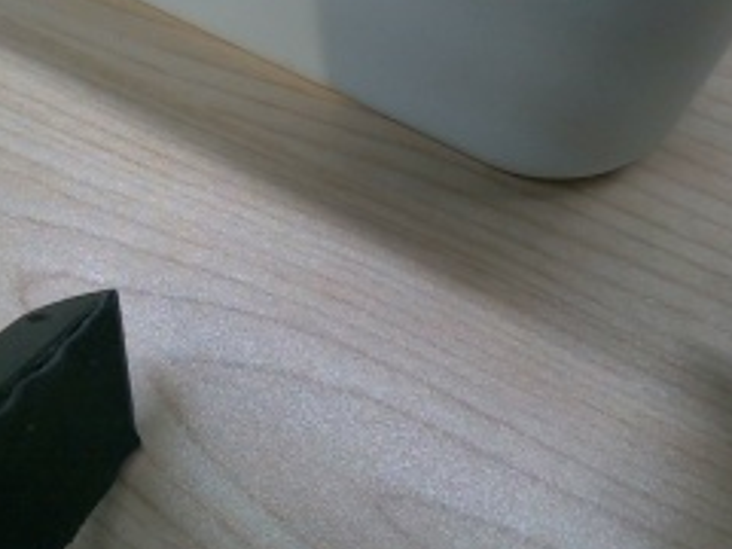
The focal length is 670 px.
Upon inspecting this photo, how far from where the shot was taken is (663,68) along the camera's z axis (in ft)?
0.284

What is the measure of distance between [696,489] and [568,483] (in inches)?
0.71

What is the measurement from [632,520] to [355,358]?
4.5 centimetres

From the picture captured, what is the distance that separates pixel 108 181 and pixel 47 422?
0.061 m

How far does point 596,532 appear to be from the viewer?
90mm

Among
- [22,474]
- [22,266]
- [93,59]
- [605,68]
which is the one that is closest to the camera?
[22,474]

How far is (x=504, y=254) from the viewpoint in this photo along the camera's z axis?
0.110m

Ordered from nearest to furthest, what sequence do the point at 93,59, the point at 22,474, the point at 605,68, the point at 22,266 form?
the point at 22,474 → the point at 605,68 → the point at 22,266 → the point at 93,59

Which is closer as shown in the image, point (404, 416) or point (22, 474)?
point (22, 474)

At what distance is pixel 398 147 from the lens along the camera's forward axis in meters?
0.120

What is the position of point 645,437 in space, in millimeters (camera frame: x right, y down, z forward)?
(41, 24, 95)

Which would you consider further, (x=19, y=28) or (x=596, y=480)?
(x=19, y=28)

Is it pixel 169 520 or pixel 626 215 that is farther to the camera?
pixel 626 215

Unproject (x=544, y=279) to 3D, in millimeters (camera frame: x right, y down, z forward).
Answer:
(29, 1, 107)

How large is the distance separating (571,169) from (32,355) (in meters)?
0.083

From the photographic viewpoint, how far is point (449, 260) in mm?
109

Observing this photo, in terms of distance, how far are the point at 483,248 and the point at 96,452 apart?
0.065 m

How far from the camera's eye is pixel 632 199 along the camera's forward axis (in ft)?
0.373

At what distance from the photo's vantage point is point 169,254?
0.111 meters

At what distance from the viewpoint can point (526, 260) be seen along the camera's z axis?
10.9 centimetres

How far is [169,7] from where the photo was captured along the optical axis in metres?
0.128

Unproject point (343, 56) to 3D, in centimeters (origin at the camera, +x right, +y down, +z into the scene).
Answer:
(-0.4, -3.6, 11.0)

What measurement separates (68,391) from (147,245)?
4.5 cm
